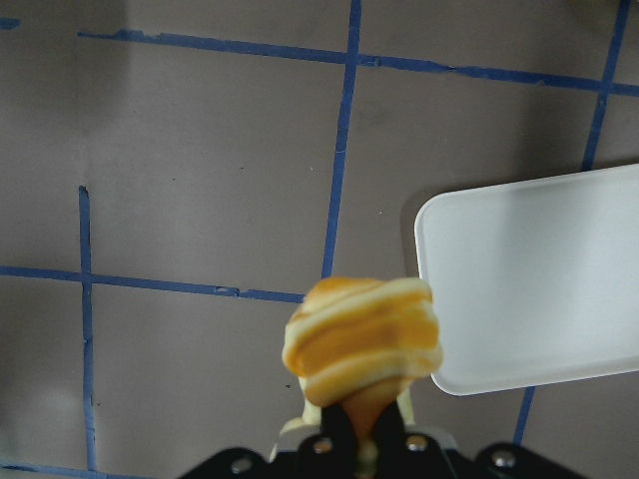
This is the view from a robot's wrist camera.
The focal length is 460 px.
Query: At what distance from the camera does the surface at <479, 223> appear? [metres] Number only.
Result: 0.459
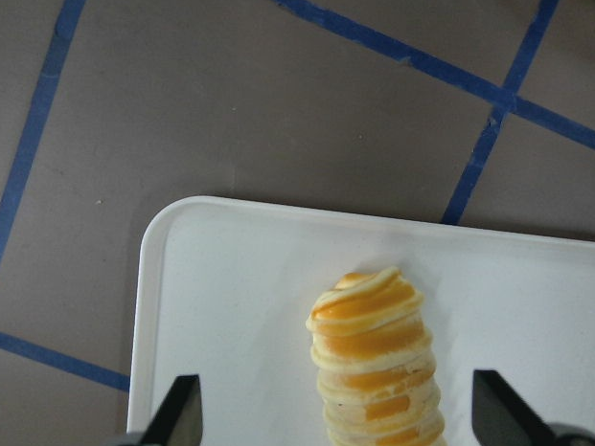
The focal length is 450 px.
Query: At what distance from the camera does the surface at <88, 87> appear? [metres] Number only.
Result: 0.243
